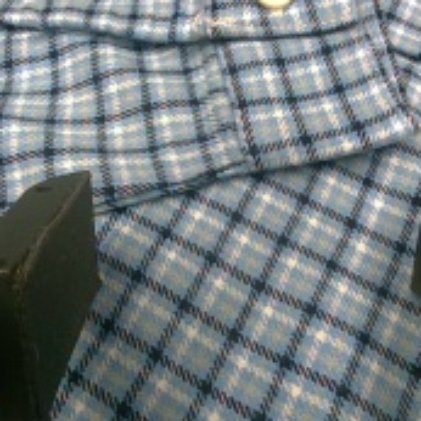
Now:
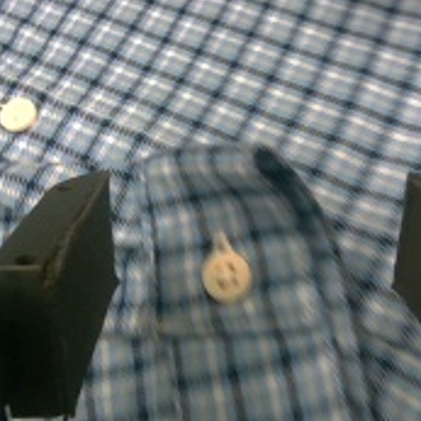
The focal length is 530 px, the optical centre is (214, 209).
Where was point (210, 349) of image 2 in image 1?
[257, 49]
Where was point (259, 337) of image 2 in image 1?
[301, 38]
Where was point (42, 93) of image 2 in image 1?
out of view
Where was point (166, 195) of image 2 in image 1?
out of view
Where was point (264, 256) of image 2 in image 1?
out of view
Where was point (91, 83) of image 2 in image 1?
out of view
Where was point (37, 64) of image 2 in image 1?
out of view
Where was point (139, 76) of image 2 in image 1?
out of view
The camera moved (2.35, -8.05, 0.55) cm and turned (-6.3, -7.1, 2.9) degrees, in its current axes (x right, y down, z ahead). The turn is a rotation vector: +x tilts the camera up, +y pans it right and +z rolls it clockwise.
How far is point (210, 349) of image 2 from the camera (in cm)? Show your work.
In image 1: (257, 49)
Lens distortion: small
Corrected for the turn = (257, 49) rotated by (6.3, 7.1, -2.9) degrees = (317, -24)
Shift in y = -24 - 349 = -373 px
Pixels from centre = -24 - 209 = -233 px
Depth = (focal length * move down - pixels from centre * move ahead) / shift = (530 * (-8.05) - (-233) * 0.55) / (-373) = (-4266.5 - (-128.15)) / (-373) = -4138.35 / (-373) = 11.1 cm
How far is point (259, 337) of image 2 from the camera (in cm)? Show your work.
In image 1: (301, 38)
Lens distortion: small
Corrected for the turn = (301, 38) rotated by (6.3, 7.1, -2.9) degrees = (365, -41)
Shift in y = -41 - 337 = -378 px
Pixels from centre = -41 - 209 = -250 px
Depth = (focal length * move down - pixels from centre * move ahead) / shift = (530 * (-8.05) - (-250) * 0.55) / (-378) = (-4266.5 - (-137.5)) / (-378) = -4129 / (-378) = 10.9 cm
